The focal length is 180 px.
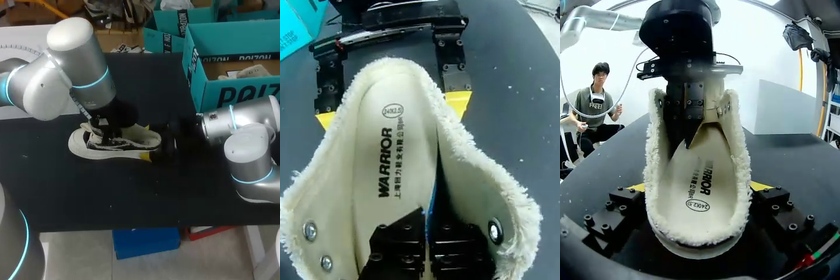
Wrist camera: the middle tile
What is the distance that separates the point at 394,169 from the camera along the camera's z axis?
11.2 cm

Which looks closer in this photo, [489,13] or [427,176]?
[427,176]

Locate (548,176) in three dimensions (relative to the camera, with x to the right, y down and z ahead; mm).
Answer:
(125, 34, 137)

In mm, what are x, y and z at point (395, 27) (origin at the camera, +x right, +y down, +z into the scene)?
(-19, -87, 116)

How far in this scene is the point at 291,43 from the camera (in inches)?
7.23

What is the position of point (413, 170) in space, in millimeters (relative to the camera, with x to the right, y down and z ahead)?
(-4, 20, 111)

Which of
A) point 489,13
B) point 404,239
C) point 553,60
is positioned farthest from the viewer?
point 489,13

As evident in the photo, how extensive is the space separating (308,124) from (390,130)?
116 mm

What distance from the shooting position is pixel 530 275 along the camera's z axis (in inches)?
4.42

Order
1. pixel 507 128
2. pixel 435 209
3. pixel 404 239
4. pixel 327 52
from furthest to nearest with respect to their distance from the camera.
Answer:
pixel 507 128, pixel 327 52, pixel 435 209, pixel 404 239

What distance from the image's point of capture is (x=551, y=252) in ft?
0.38

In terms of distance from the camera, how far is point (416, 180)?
10.9 cm

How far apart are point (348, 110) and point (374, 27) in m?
0.07

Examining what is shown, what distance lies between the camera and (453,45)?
0.396 ft

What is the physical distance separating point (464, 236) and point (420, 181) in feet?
0.15

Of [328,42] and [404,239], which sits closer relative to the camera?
[404,239]

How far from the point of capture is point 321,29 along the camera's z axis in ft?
0.70

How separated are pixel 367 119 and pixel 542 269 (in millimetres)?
221

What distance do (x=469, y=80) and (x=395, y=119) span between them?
6.0cm

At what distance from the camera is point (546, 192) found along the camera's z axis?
13.4cm

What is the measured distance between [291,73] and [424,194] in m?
0.25

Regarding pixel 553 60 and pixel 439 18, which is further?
pixel 553 60

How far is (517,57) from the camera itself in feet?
0.57
